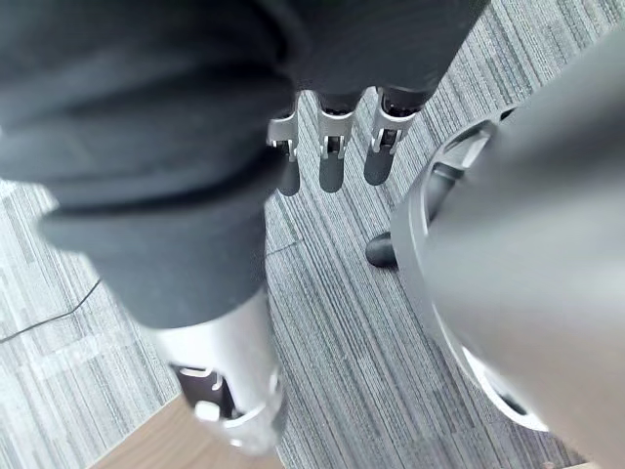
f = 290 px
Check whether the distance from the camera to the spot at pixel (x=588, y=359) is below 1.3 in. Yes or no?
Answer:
no
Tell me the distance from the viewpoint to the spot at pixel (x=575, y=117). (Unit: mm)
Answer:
88 mm
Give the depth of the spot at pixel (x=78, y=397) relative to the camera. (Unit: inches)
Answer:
30.7 in
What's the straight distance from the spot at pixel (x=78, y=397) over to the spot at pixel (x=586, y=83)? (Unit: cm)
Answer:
107.0 cm
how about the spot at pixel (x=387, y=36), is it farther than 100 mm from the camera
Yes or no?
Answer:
no
